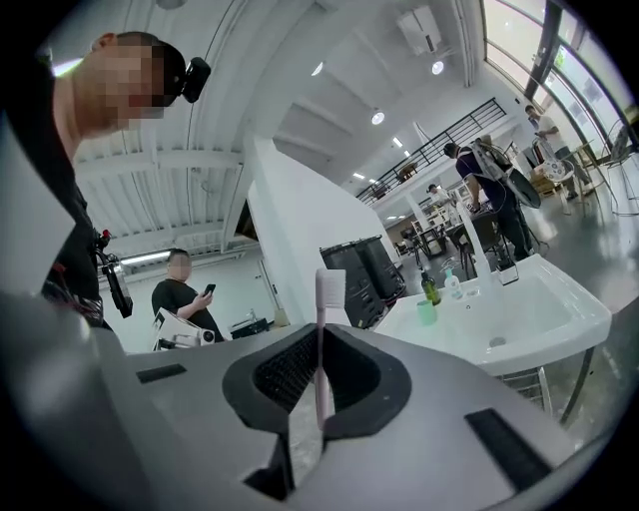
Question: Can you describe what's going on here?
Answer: A gripper with black jaws holds a toothbrush upright near a white sink with a few bottles beside it. A person wearing a device on their head stands close by on the left, and another behind them holds a phone. More people are standing around tables in the background of a large white room.

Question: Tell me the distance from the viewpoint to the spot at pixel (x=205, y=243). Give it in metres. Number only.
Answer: 3.11

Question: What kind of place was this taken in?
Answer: It's a bright, open indoor space like a workshop or studio, with white walls, a high ceiling and large windows.

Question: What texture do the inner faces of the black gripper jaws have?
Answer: A ridged, grid-like texture

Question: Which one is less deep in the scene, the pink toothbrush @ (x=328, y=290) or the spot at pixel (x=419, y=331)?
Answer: pink toothbrush @ (x=328, y=290)

